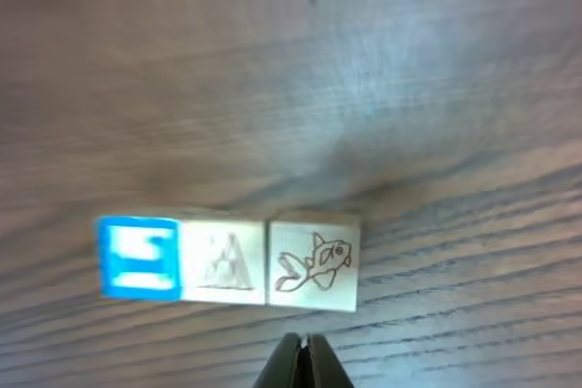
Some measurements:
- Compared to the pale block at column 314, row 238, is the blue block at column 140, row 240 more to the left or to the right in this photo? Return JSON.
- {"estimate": "left"}
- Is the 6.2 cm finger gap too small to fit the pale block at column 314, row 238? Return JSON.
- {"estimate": false}
